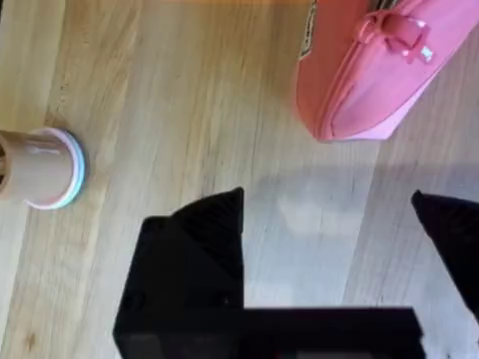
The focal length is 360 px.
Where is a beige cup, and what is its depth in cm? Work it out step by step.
Position in the image: (29, 167)
Endpoints: (17, 198), (24, 134)
Apparent size = sqrt((24 - 17)^2 + (198 - 134)^2) = 64 px
Actual size ≈ 5.5 cm
Depth = focal length * actual size / apparent size = 360 * 5.5 / 64 = 30.9 cm
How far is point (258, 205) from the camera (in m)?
0.294
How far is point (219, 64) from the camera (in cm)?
30.8
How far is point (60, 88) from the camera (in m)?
0.363
